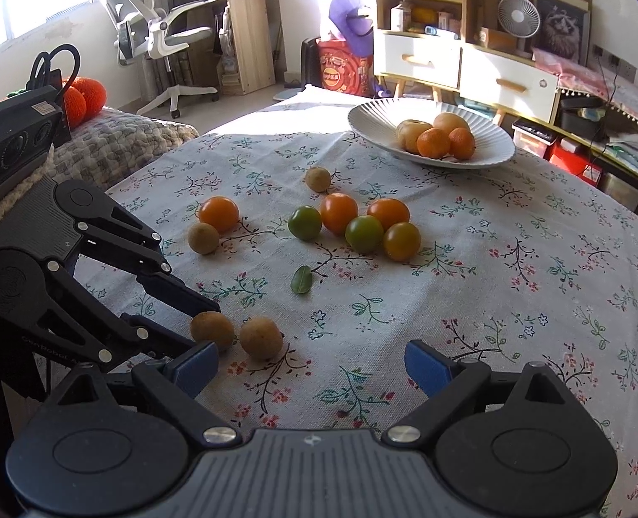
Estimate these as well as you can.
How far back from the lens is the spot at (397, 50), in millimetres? Relative to the camera, the spot at (397, 50) sits at a depth of 1038 millimeters.
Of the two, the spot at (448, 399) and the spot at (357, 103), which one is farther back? Of the spot at (448, 399) and the spot at (357, 103), the more remote from the camera is the spot at (357, 103).
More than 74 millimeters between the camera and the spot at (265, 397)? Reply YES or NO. YES
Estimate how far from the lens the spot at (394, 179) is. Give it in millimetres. From the lens, the spot at (394, 179) is about 318 millimeters away.
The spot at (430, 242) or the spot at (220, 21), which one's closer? Between the spot at (220, 21) and the spot at (430, 242), the lens is nearest to the spot at (430, 242).
